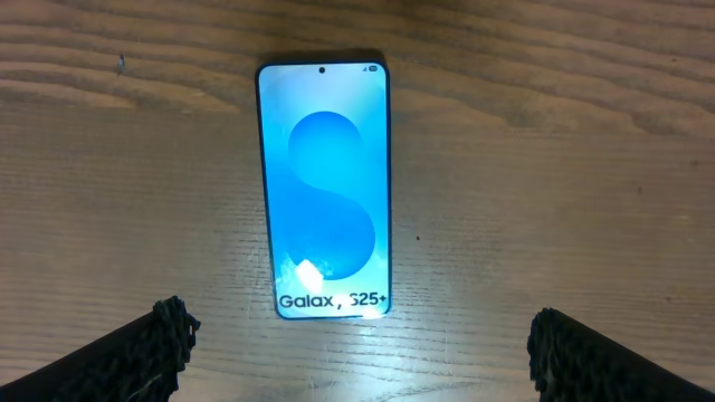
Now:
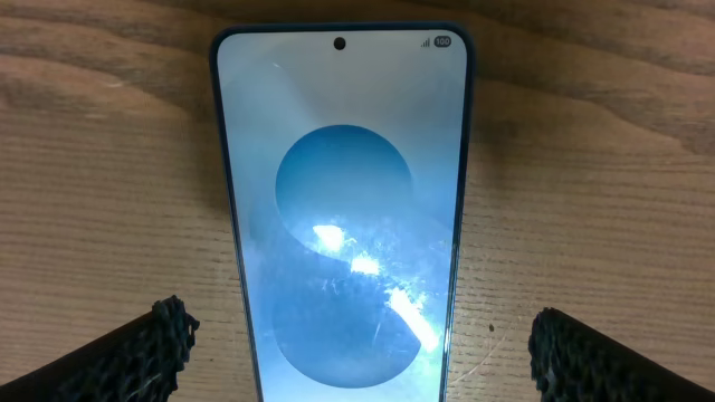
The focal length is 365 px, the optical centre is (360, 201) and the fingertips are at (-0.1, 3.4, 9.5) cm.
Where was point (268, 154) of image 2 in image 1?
[284, 131]
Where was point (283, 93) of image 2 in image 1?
[292, 96]
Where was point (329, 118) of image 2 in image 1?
[316, 108]
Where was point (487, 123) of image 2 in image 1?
[402, 111]
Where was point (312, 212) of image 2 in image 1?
[308, 165]
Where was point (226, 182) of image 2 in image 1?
[260, 149]
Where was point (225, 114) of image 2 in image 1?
[261, 109]
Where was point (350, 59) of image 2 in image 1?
[327, 78]
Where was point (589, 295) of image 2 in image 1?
[473, 214]
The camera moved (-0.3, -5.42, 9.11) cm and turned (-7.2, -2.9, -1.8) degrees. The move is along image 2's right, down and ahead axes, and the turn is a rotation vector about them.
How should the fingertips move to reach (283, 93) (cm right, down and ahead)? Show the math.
Same point in image 1: (292, 96)
Lens distortion: small
With the camera's turn undone = (292, 96) rotated by (7.2, 2.9, 1.8) degrees = (312, 43)
Parallax in y = 43 - 93 = -50 px
Pixels from centre = 43 - 201 = -158 px
Depth = (focal length * move down - pixels from centre * move ahead) / parallax = (365 * (-5.42) - (-158) * 9.11) / (-50) = (-1978.3 - (-1439.38)) / (-50) = -538.92 / (-50) = 10.8 cm
Right of the camera = (x - centre x) * depth / focal length = (283 - 360) * 10.8 / 365 = -2.3 cm
Down from the camera = (y - centre y) * depth / focal length = (93 - 201) * 10.8 / 365 = -3.2 cm
From the fingertips = (right, down, depth) - fingertips = (-2.3, -3.2, 10.8) - (-0.1, 3.4, 9.5) = (-2.2, -6.6, 1.3) cm
Between the fingers? no
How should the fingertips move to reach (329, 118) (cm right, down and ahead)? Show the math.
Same point in image 1: (316, 108)
Lens distortion: small
With the camera's turn undone = (316, 108) rotated by (7.2, 2.9, 1.8) degrees = (337, 57)
Parallax in y = 57 - 118 = -61 px
Pixels from centre = 57 - 201 = -144 px
Depth = (focal length * move down - pixels from centre * move ahead) / parallax = (365 * (-5.42) - (-144) * 9.11) / (-61) = (-1978.3 - (-1311.84)) / (-61) = -666.46 / (-61) = 10.9 cm
Right of the camera = (x - centre x) * depth / focal length = (329 - 360) * 10.9 / 365 = -0.9 cm
Down from the camera = (y - centre y) * depth / focal length = (118 - 201) * 10.9 / 365 = -2.5 cm
From the fingertips = (right, down, depth) - fingertips = (-0.9, -2.5, 10.9) - (-0.1, 3.4, 9.5) = (-0.8, -5.9, 1.4) cm
Between the fingers? no
